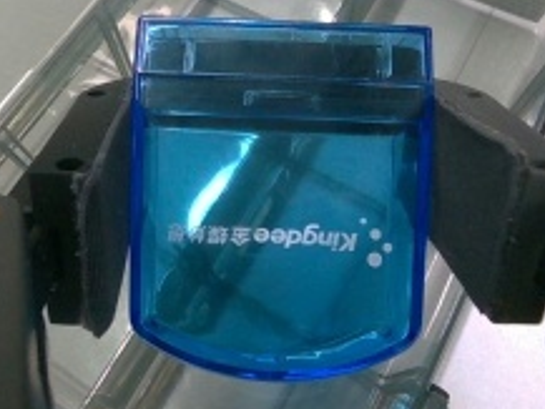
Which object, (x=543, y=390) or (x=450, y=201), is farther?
(x=543, y=390)

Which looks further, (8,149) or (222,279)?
(8,149)

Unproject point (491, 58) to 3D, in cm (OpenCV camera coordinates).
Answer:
(8.1, -5.5, 20.5)

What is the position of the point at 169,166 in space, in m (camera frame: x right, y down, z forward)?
(-0.016, -0.006, 0.085)

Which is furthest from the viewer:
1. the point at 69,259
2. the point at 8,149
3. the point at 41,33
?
the point at 41,33

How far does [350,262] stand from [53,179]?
0.149ft

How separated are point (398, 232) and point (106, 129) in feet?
0.156

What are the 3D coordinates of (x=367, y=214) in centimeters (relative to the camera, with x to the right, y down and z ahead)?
(1.5, 0.1, 8.7)

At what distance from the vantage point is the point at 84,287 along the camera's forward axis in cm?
7.3

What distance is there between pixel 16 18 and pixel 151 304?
179 millimetres

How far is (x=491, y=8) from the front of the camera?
0.209 metres

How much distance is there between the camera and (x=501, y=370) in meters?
0.168

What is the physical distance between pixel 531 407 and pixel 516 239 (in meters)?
0.111

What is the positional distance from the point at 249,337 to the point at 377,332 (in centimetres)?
2.0

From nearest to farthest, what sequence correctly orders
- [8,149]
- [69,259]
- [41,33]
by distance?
[69,259]
[8,149]
[41,33]

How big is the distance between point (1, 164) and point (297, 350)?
0.394 ft

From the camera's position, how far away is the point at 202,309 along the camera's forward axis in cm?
8.4

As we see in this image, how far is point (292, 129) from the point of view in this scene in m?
0.085

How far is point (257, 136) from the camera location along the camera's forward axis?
0.277ft

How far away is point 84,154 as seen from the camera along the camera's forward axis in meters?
0.072

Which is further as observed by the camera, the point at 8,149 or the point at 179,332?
the point at 8,149

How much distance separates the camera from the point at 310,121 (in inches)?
3.35

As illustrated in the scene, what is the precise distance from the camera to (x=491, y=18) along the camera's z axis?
21.1cm
